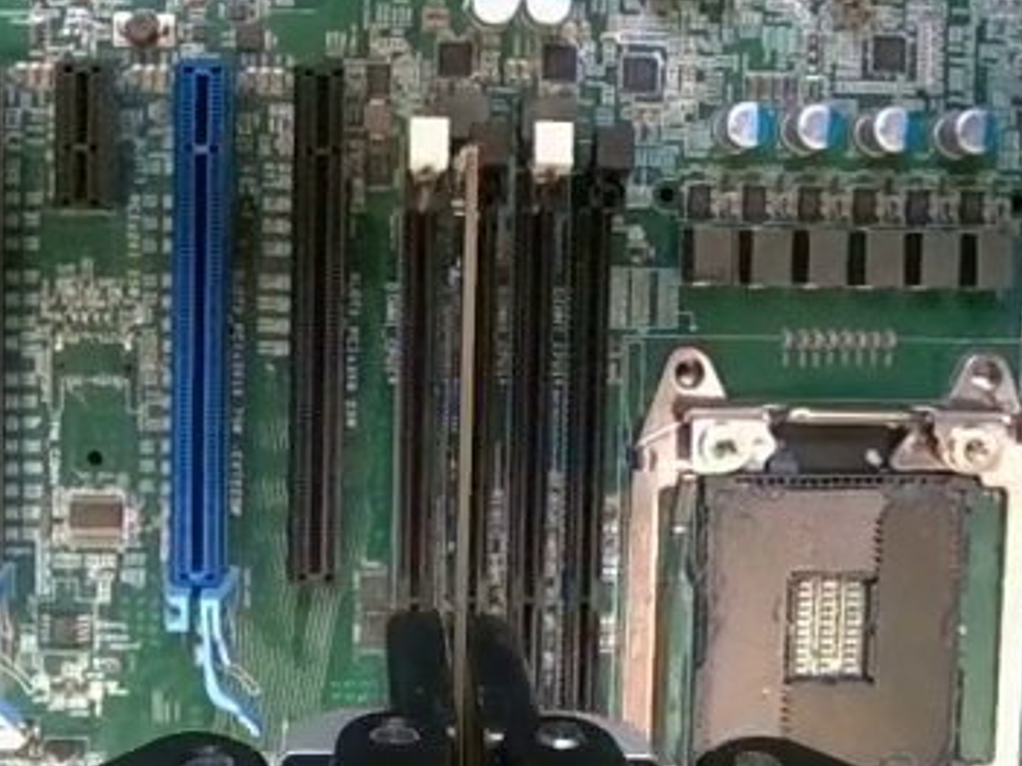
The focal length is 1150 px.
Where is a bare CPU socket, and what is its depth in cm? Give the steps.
Location: (834, 595)
Endpoints: (706, 616), (959, 630)
Span in the image = √((959 - 706)² + (630 - 616)²) = 253 px
Actual span ≈ 4.8 cm
Depth = focal length × actual span / span in the image = 1150 × 4.8 / 253 = 21.8 cm
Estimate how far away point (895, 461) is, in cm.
21.0
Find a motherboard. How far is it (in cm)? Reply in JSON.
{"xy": [135, 549], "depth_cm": 20.8}
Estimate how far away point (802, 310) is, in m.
0.209
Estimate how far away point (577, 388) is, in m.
0.206
